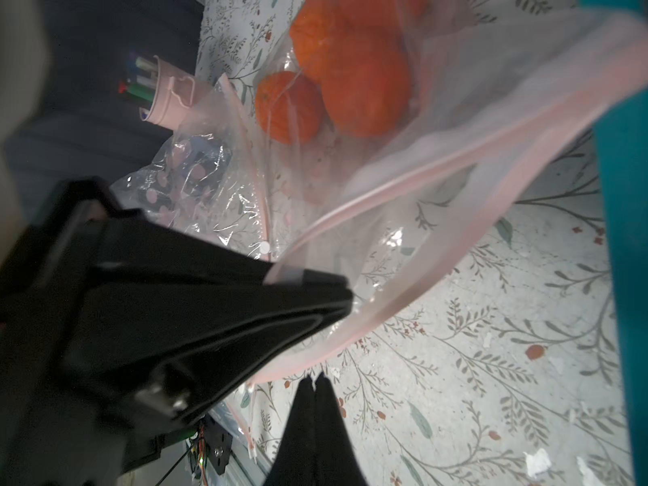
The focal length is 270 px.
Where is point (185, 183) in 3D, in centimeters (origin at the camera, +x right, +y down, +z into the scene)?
(-23.5, -9.4, 45.4)

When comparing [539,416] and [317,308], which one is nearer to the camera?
[317,308]

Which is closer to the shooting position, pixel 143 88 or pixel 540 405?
pixel 540 405

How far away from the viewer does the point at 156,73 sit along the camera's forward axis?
39.4 centimetres

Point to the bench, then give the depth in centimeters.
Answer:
[488,379], 19.2 centimeters

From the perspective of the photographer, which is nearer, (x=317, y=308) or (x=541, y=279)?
(x=317, y=308)

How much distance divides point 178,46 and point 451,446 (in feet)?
2.57

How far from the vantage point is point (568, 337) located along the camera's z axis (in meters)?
0.17

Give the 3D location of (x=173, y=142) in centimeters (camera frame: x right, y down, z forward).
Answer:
(-24.9, -15.4, 44.0)

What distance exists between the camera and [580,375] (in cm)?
16.2

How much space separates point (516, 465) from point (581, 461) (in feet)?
0.11

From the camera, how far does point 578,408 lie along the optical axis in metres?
0.16

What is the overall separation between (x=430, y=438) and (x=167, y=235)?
235 mm

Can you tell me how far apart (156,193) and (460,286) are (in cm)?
46.7

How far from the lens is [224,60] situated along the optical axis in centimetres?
50.6

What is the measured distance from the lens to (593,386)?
0.16 meters

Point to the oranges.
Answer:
[361, 84]

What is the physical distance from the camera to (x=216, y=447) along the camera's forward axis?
399 mm

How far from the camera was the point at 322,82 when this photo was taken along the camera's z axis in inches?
9.16
